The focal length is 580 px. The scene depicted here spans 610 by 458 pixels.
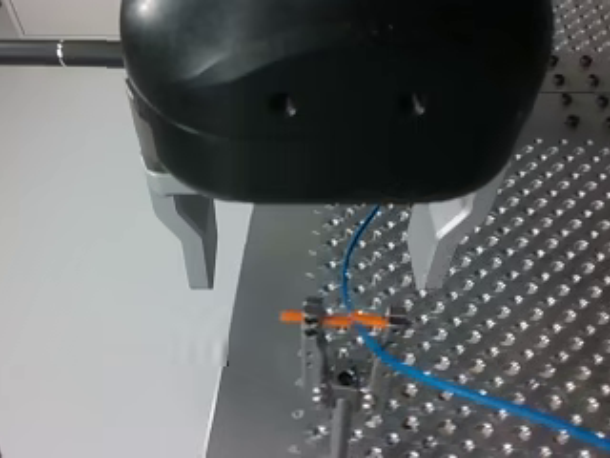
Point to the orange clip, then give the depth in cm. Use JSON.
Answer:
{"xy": [336, 319], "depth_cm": 18.1}

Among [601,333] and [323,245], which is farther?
[323,245]

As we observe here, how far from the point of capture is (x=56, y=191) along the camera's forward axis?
133.7 cm

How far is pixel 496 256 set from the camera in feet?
1.330

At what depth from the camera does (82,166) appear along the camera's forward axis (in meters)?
1.397

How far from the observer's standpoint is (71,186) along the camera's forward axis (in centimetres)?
134.7

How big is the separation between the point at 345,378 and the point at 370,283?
181mm

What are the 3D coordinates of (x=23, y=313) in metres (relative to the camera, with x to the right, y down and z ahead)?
(-0.538, 0.162, 1.081)

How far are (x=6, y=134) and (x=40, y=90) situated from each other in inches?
7.78

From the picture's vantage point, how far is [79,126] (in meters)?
1.516

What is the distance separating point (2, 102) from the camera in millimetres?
1606

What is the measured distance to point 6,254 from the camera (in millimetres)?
1193

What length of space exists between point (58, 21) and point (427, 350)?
6.033 feet

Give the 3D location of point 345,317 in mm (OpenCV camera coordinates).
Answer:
(13, 28, 182)

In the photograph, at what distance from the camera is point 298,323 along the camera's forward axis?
14.58 inches

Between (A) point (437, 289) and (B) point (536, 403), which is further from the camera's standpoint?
(A) point (437, 289)

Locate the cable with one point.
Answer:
[458, 390]

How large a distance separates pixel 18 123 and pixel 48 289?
0.641 meters

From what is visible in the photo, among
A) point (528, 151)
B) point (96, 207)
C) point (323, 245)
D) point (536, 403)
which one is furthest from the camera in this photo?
point (96, 207)
